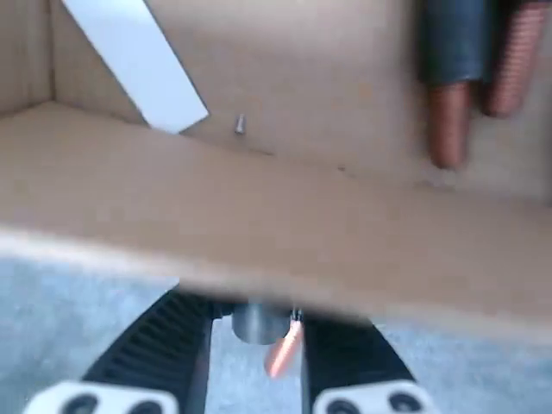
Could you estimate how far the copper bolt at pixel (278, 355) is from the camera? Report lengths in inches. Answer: ~5.8 in.
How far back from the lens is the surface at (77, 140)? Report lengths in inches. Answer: ~3.6 in.
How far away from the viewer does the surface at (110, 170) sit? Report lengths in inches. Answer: ~3.2 in.
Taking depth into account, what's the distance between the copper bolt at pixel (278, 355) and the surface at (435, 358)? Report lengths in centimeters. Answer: ~6.3 cm.
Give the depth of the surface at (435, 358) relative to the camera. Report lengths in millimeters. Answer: ~155 mm.
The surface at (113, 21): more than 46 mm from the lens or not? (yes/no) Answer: Yes.
